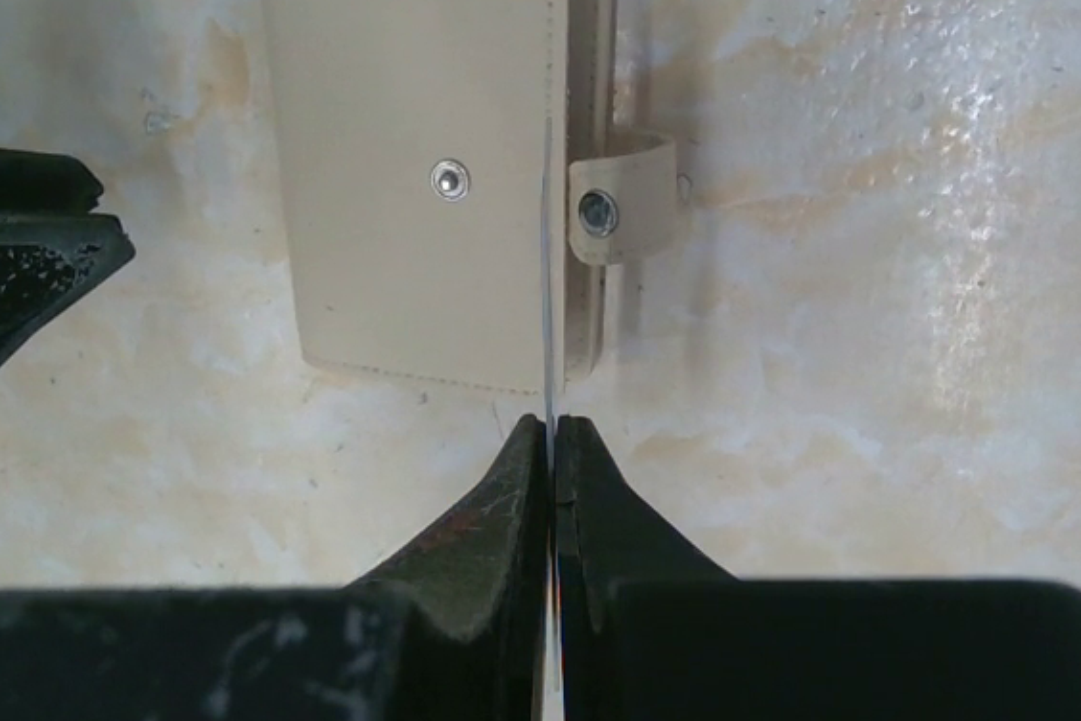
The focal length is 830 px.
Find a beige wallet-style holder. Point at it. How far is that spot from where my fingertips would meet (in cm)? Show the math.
Where the fingertips would meet: at (559, 428), depth ≈ 14.9 cm
Beige wallet-style holder: at (470, 192), depth ≈ 18.1 cm
Ahead = object depth − fingertip depth = 18.1 − 14.9 = 3.2 cm
Right of the fingertips ≈ -2.0 cm
Down from the fingertips ≈ -4.7 cm
Distance = √(ahead² + right² + down²) = √(3.2² + (-2.0)² + (-4.7)²) = 6.0 cm
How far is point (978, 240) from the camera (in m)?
0.183
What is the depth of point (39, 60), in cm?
21.7
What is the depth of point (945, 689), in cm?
3.1
